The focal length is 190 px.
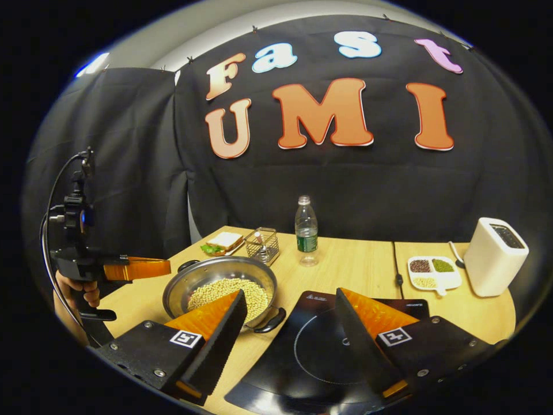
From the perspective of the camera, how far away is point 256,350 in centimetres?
25.2

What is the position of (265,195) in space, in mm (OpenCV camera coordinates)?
(-50, -62, 819)

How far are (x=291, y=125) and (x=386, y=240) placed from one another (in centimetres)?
63.0

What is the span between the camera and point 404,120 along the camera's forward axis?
44.6cm

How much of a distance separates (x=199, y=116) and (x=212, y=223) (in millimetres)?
681

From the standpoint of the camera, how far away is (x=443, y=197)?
47.8 centimetres

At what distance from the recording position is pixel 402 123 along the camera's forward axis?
0.455m

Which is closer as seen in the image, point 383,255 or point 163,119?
point 383,255

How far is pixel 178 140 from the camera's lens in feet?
3.064

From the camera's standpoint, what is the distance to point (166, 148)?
0.891 meters

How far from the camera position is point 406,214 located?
0.575 meters

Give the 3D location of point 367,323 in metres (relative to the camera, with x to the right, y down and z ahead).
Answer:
(0.054, 0.081, 0.082)

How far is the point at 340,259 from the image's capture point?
1.830 ft

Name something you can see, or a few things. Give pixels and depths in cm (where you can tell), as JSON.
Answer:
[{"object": "handle", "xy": [272, 321]}, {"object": "glossy black induction cooktop", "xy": [317, 351], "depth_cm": 20.4}]

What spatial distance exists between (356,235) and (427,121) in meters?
0.579

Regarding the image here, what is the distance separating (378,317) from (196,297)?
1.406ft

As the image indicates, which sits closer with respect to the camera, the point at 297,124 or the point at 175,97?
the point at 297,124

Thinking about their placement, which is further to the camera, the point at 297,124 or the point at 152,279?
the point at 297,124
